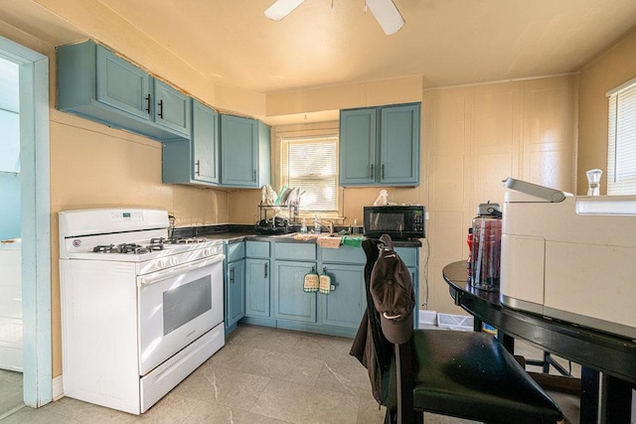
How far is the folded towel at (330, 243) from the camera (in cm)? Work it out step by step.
Opposite edges: (316, 241), (341, 242)
True span ~ 23.2 cm
Span in pixels = sqrt((341 - 316)**2 + (242 - 241)**2) = 25 px
Focal length ~ 250 px
Distance = focal length * true span / span in pixels = 250 * 23.2 / 25 = 232.0 cm
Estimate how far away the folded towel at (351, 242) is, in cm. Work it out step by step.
Opposite edges: (341, 240), (361, 242)
True span ~ 19.0 cm
Span in pixels = sqrt((361 - 341)**2 + (242 - 240)**2) = 20 px
Distance = focal length * true span / span in pixels = 250 * 19.0 / 20 = 237.5 cm
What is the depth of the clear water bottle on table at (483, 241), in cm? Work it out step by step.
Opposite edges: (487, 202), (484, 290)
True span ~ 36.8 cm
Span in pixels = sqrt((487 - 484)**2 + (290 - 202)**2) = 88 px
Distance = focal length * true span / span in pixels = 250 * 36.8 / 88 = 104.5 cm
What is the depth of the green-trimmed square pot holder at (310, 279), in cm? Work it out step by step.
Opposite edges: (311, 268), (311, 293)
True span ~ 23.3 cm
Span in pixels = 293 - 268 = 25 px
Distance = focal length * true span / span in pixels = 250 * 23.3 / 25 = 233.0 cm
